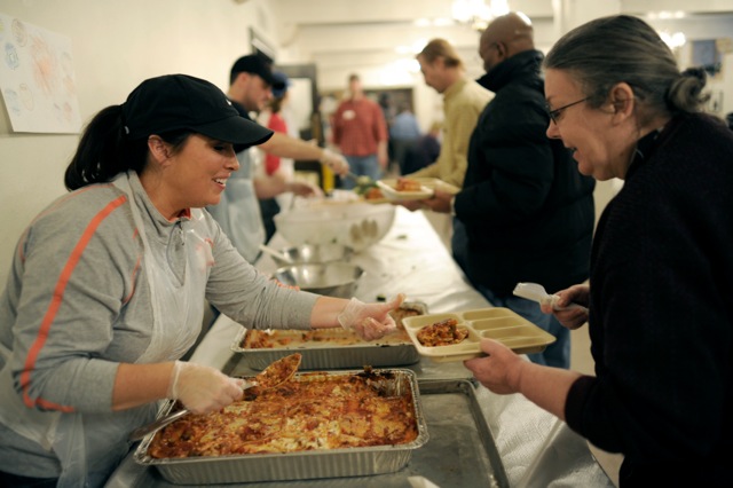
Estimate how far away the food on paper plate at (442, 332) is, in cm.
127.4
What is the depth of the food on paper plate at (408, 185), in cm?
280.1
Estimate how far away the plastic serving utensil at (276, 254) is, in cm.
243.6
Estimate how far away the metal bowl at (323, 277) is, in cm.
219.3
